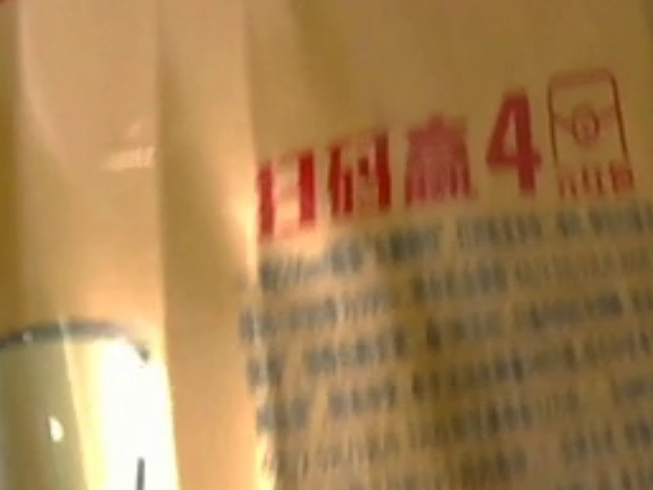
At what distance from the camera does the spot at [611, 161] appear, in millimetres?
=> About 67 mm from the camera.
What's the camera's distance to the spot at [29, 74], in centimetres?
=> 7 cm from the camera.
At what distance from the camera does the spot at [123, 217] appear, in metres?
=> The camera is 0.07 m from the spot at [123, 217].
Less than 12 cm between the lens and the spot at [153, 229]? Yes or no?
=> yes
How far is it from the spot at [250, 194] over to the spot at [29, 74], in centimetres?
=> The distance is about 2 cm.
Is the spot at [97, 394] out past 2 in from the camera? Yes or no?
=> yes
